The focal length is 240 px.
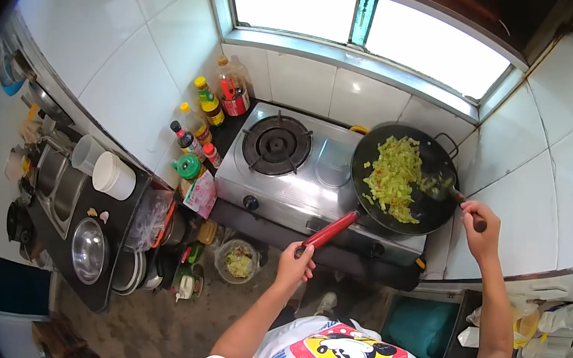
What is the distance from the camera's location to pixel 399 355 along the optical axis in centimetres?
21.5

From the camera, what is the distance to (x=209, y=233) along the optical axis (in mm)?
1256

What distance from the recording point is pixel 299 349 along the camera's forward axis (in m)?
0.241

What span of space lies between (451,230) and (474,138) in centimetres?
31.4

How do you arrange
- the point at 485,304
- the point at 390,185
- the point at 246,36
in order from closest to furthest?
the point at 485,304, the point at 390,185, the point at 246,36

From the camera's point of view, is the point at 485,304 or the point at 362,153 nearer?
the point at 485,304

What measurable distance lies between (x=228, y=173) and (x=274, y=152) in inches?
6.75

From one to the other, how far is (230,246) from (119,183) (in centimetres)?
78.9

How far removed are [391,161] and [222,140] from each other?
671 millimetres

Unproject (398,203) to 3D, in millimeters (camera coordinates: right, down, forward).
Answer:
(326, 72, 636)

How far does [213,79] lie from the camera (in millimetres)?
808

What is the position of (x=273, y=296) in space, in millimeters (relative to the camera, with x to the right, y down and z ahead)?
(-32, 224, 415)

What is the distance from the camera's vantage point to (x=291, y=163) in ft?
2.393

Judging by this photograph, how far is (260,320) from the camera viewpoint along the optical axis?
0.399 meters

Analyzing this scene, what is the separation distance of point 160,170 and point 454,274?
100.9cm

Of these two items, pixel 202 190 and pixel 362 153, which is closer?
pixel 362 153

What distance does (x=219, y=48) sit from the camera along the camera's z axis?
0.769m

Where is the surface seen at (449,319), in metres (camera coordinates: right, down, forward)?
(0.623, 0.562, 0.642)

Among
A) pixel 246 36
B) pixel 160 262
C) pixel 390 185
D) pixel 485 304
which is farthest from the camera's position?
pixel 160 262

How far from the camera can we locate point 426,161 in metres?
0.665

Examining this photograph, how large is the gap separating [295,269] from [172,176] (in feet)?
2.051

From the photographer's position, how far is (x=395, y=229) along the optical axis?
2.056 ft

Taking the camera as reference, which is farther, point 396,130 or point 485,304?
point 396,130
